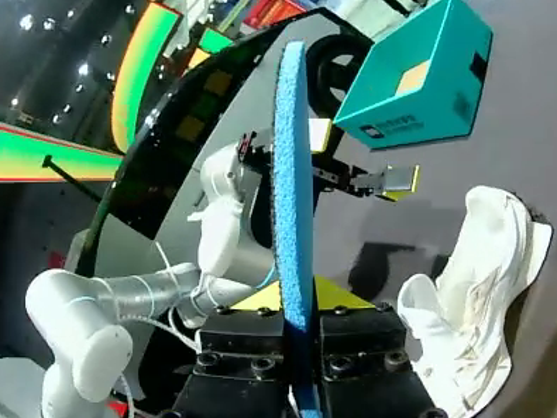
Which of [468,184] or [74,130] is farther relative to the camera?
[74,130]

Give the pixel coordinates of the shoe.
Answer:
[480,284]

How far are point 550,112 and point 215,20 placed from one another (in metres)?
7.45

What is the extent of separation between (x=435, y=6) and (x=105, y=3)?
6618 millimetres

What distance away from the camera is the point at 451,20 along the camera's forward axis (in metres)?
0.42

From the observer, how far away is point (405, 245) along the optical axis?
1.674 feet

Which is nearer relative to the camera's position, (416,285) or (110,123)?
(416,285)

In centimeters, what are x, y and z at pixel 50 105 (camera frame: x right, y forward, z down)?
(-479.0, 457.2, -191.2)

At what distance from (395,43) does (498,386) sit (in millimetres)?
817

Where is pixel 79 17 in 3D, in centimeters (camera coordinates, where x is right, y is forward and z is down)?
(-399.4, 395.2, -348.3)

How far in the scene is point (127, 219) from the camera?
256.4cm

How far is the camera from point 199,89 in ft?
8.34

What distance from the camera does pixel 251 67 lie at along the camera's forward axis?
2580 mm

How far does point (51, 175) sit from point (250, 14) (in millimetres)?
6050

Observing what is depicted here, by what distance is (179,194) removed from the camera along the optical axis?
8.432 ft

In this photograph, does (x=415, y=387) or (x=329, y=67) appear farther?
(x=329, y=67)

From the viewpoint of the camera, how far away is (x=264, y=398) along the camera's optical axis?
6.8cm

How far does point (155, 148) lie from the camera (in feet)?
8.33
